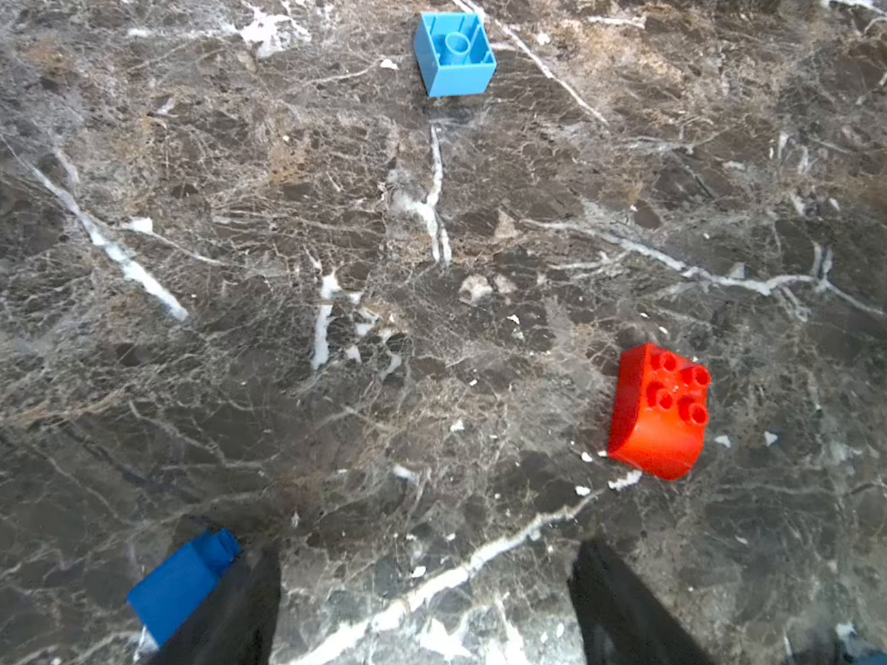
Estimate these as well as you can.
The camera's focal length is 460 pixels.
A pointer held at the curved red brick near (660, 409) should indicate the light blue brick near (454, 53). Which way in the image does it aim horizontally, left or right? Left
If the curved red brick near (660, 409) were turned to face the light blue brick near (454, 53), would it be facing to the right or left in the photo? Left
